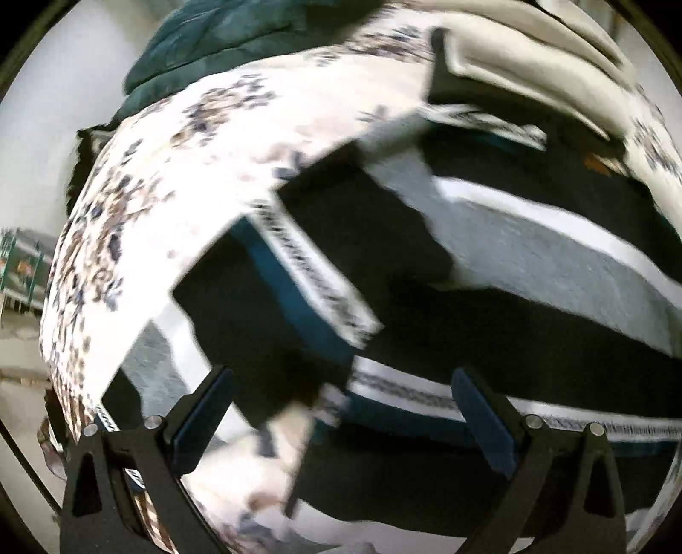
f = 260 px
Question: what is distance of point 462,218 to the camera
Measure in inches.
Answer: 6.6 in.

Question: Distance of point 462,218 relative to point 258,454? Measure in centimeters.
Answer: 21.9 cm.

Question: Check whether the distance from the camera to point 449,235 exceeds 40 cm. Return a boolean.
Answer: False

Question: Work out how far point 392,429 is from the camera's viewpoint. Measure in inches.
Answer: 5.3 in.

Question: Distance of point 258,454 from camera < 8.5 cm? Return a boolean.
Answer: False

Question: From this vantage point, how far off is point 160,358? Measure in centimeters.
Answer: 17.3 cm.

